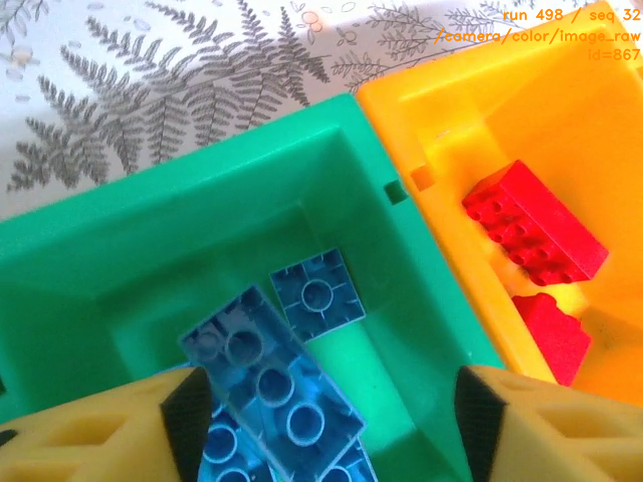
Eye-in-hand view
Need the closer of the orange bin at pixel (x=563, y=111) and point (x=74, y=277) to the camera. point (x=74, y=277)
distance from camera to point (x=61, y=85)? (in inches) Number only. 7.0
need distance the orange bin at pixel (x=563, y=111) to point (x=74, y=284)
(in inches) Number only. 8.4
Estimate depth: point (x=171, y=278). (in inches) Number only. 6.7
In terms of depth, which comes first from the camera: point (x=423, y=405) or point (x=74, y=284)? point (x=74, y=284)
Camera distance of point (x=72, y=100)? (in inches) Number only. 7.0
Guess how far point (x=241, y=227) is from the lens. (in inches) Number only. 6.7
